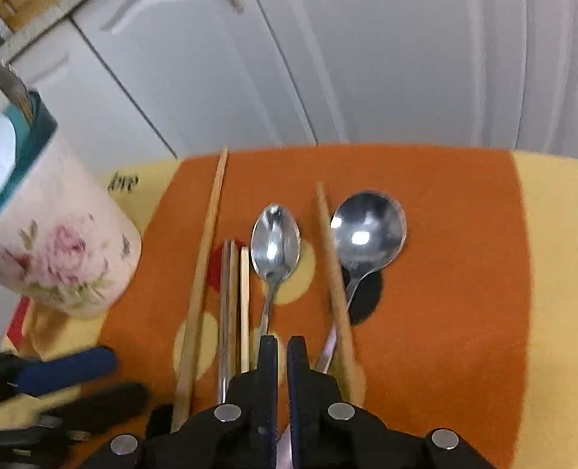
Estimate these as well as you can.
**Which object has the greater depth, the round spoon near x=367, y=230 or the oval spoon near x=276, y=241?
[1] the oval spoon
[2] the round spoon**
1

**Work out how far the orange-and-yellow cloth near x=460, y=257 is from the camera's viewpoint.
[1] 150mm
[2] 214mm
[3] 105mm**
1

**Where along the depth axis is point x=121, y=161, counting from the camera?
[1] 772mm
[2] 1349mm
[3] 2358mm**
1

